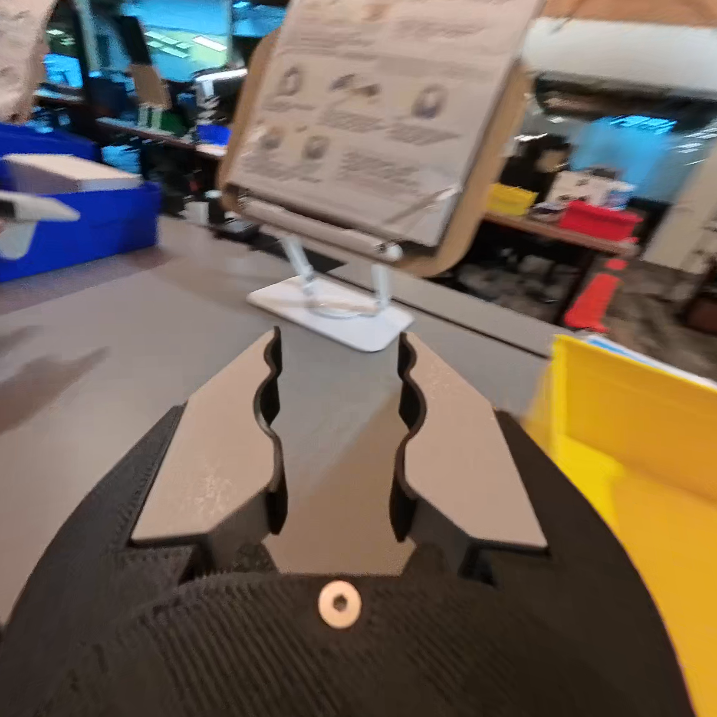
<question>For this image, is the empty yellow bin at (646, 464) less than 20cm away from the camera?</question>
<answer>no</answer>
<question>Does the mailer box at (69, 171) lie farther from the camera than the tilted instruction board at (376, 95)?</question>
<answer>yes</answer>
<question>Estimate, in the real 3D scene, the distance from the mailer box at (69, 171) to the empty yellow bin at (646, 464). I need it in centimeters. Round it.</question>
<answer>approximately 85cm</answer>
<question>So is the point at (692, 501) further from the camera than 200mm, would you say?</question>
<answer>yes</answer>
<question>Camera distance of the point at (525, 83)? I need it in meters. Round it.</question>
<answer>approximately 0.35m</answer>
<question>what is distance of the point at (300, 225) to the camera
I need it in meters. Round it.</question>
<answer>approximately 0.41m</answer>
